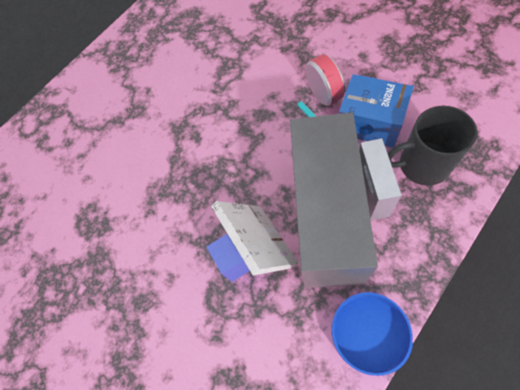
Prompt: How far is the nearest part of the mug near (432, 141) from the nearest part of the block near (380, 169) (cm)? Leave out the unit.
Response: 0.6

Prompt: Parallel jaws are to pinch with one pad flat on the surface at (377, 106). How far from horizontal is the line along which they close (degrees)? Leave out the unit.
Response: 90

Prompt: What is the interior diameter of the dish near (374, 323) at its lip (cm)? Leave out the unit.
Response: 9.9

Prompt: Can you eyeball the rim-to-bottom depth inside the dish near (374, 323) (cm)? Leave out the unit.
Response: 2.7

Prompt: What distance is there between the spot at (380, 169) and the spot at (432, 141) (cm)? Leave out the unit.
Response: 15.9

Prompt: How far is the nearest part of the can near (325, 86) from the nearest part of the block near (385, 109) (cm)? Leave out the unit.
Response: 0.6

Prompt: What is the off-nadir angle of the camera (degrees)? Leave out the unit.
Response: 24

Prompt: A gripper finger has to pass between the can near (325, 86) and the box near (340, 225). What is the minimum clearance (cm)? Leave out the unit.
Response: 9.5

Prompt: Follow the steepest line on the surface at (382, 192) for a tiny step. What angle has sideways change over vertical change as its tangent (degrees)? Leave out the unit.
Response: 89

